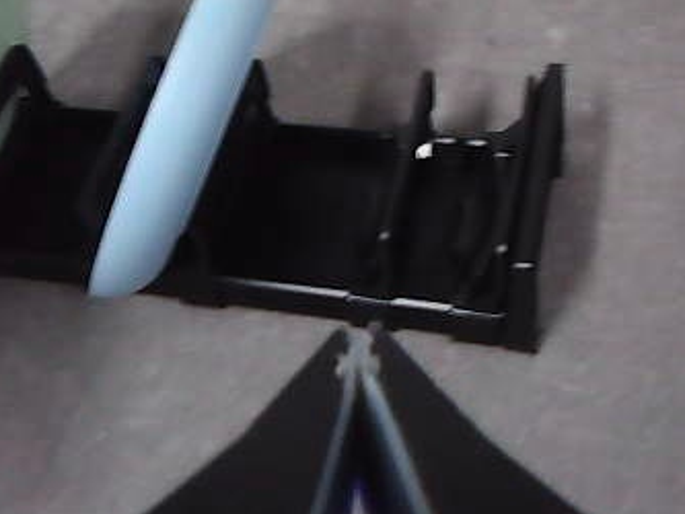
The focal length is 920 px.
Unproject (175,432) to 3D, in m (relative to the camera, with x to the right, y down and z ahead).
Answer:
(-0.081, 0.086, 0.466)

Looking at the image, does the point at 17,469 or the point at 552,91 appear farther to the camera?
the point at 17,469

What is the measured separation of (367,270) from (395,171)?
2.30 inches

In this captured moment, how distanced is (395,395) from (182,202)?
288mm

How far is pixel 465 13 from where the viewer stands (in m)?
0.585

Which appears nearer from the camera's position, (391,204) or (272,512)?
(272,512)

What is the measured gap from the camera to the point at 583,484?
1.371 feet

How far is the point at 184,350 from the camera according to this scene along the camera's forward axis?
49.0 cm

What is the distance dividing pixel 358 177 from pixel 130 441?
18.2 centimetres

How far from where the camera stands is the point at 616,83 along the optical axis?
1.747ft

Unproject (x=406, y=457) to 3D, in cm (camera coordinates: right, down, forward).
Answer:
(0.6, 2.0, 9.4)

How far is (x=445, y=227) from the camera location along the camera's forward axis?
19.32 inches

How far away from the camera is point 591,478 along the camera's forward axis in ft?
1.374

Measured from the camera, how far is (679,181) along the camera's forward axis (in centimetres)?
48.9

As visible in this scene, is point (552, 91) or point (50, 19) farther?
point (50, 19)

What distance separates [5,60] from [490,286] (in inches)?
11.80

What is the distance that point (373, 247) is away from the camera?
0.482 metres
